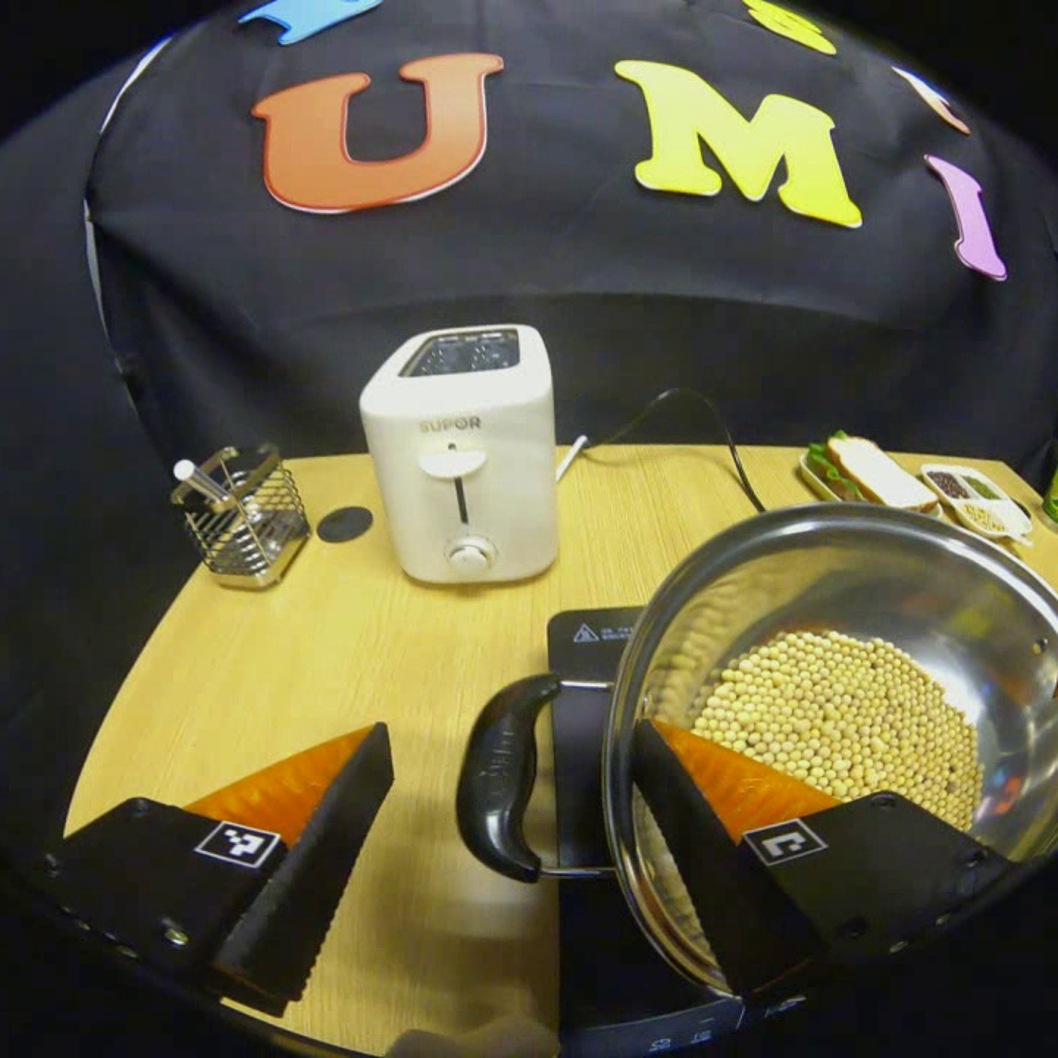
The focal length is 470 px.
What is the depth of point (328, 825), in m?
0.084
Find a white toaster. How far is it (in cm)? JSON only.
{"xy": [457, 394], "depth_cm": 24.0}
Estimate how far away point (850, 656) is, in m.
0.195
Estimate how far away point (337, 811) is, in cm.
9.1
